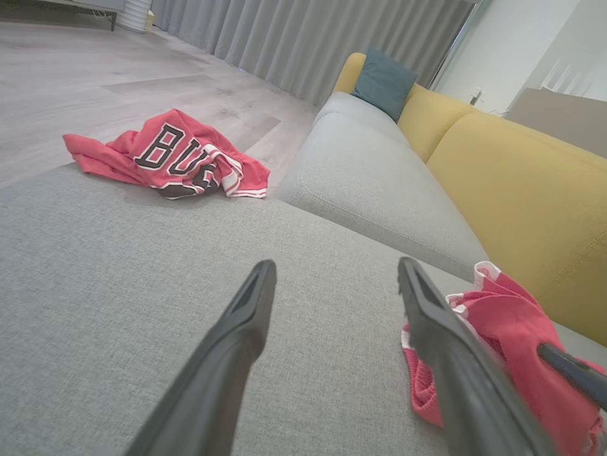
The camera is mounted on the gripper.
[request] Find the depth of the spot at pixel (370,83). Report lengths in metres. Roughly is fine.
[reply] 2.54 metres.
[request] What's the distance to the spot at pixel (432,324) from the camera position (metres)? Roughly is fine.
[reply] 0.07 metres.
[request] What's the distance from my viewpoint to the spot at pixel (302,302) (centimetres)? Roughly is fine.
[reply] 29 centimetres.
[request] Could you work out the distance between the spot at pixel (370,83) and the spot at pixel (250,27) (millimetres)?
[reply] 1641 millimetres.
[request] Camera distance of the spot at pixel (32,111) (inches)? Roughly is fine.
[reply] 44 inches.
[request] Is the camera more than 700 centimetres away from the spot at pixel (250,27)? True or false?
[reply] False.
